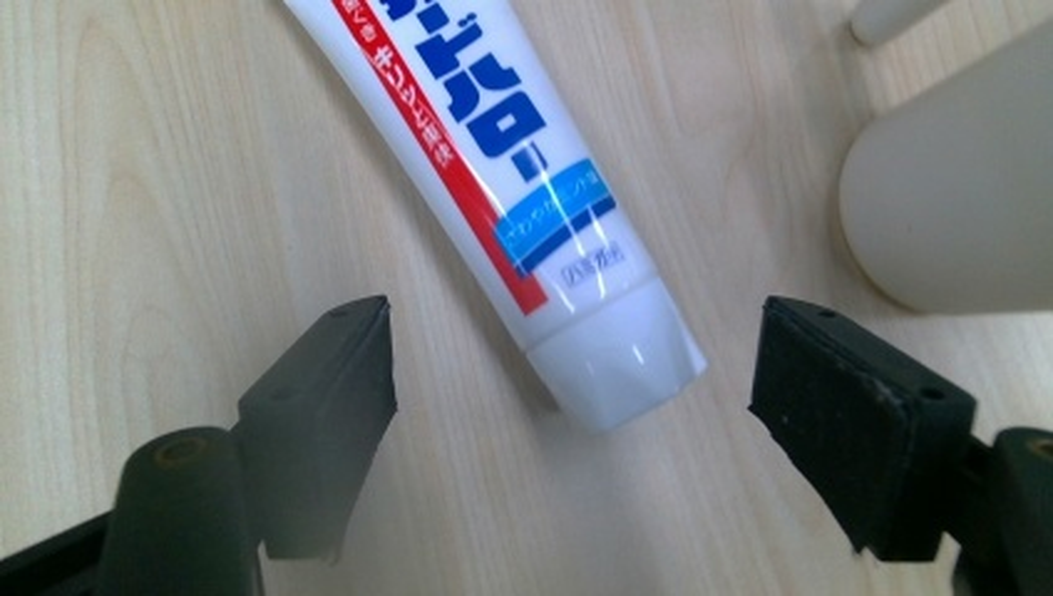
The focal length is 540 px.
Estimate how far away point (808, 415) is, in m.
0.084
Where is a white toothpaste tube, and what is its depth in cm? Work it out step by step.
Pixel: (435, 63)
Opposite edges: (442, 224), (578, 132)
Size in the image = sqrt((578 - 442)^2 + (224 - 132)^2) = 164 px
Real size ≈ 4.0 cm
Depth = focal length * real size / size in the image = 540 * 4.0 / 164 = 13.2 cm
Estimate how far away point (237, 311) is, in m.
0.147
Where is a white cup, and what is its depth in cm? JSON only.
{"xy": [949, 167], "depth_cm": 13.2}
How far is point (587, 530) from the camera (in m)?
0.154
